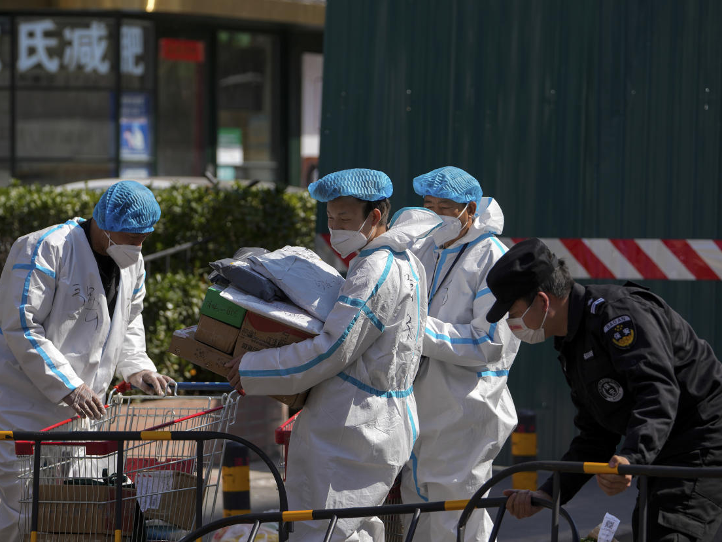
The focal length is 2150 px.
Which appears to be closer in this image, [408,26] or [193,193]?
[408,26]

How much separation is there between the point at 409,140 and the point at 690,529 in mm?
9027

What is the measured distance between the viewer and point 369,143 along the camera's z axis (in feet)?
52.3

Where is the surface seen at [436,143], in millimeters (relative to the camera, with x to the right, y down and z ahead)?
(545, -922, 15500)

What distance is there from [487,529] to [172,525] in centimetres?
223

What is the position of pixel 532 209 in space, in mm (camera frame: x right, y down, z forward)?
(1195, -426, 14968)

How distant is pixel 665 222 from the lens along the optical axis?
46.9 feet

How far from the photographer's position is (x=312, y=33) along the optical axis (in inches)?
1547

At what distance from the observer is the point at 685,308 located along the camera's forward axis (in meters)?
14.2

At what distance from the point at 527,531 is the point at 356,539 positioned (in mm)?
4165

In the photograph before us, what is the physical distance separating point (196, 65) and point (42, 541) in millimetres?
29648

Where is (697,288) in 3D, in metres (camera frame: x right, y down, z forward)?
(2.21, 0.11, 14.13)

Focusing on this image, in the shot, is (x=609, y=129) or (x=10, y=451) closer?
(x=10, y=451)

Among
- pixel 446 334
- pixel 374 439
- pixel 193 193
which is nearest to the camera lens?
pixel 374 439

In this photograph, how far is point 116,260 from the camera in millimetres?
9297

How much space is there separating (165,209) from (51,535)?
1123cm

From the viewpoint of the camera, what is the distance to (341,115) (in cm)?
1613

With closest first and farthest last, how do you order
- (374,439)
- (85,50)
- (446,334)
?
(374,439) < (446,334) < (85,50)

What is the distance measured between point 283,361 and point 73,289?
6.03ft

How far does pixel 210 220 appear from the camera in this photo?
19.1 meters

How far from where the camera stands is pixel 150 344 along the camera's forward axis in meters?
16.2

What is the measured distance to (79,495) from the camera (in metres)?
7.80

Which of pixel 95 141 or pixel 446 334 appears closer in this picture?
pixel 446 334
